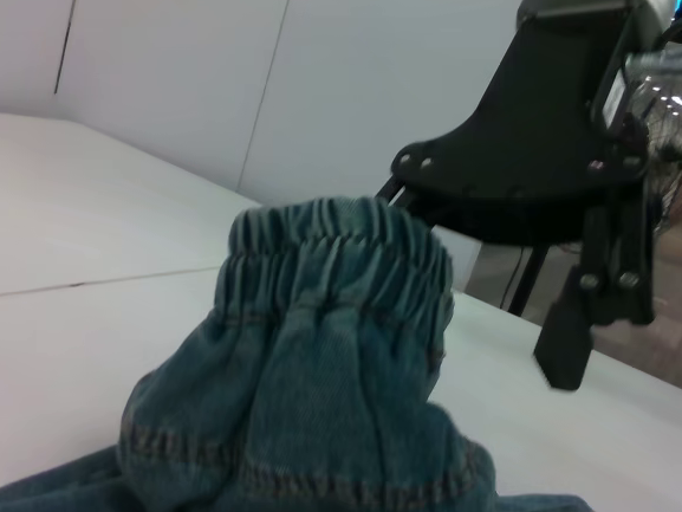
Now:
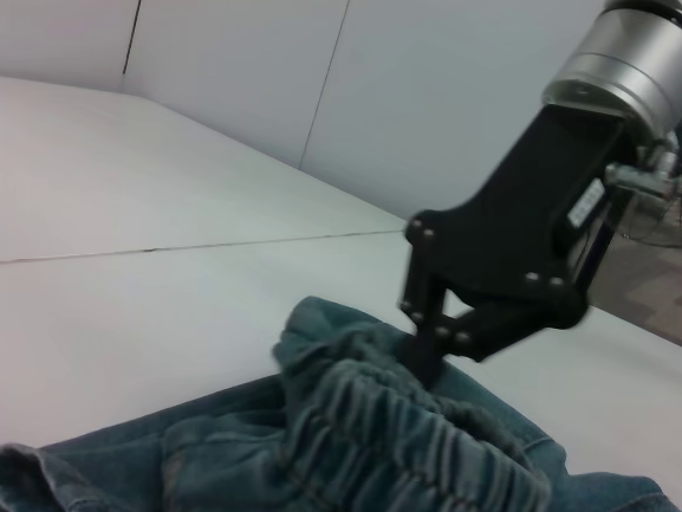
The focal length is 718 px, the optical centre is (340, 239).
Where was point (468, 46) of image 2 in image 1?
[402, 67]
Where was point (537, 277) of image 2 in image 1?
moved
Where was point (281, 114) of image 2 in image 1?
[218, 134]
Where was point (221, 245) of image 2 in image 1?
[153, 274]
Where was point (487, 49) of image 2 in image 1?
[420, 70]
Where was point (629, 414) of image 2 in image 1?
[562, 431]
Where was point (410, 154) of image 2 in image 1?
[348, 174]
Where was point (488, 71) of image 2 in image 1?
[422, 92]
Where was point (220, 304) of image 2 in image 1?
[150, 337]
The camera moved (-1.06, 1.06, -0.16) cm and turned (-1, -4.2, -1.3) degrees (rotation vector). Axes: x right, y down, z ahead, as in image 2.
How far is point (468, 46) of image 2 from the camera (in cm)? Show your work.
Same point in image 1: (402, 67)
Lens distortion: small
Corrected for the turn = (402, 67) rotated by (1, 4.2, 1.3) degrees = (460, 54)
Parallax in x = 460 - 468 = -8 px, too small to triangulate
Depth by eye ≈ 97.3 cm
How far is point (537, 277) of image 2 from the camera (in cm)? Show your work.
Same point in image 1: it moved, so can't triangulate
Depth by eye ≈ 29.8 cm
